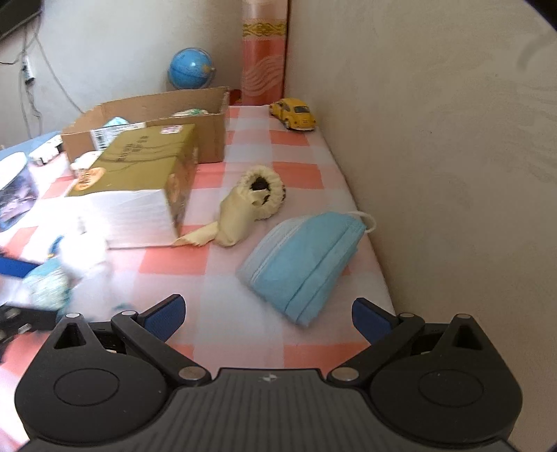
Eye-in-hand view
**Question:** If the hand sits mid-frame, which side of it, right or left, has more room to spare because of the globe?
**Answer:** Right

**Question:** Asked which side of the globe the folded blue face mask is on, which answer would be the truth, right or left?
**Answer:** Right

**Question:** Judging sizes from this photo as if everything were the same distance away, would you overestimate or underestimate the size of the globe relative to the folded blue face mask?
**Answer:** Underestimate

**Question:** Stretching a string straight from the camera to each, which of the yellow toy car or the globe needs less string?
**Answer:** The yellow toy car

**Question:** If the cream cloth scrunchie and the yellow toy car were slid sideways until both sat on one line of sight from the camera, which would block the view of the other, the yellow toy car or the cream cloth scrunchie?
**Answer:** The cream cloth scrunchie

